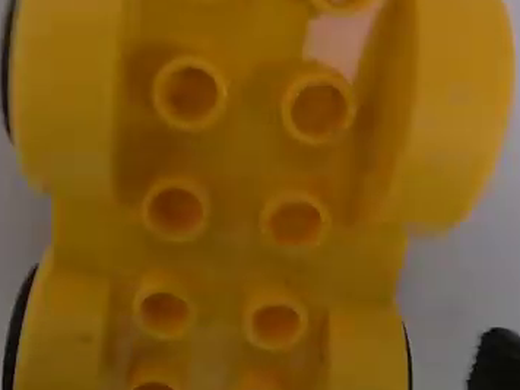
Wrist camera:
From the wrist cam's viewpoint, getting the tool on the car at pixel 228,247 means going up.
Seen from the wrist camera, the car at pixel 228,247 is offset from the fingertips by 3 mm to the right.
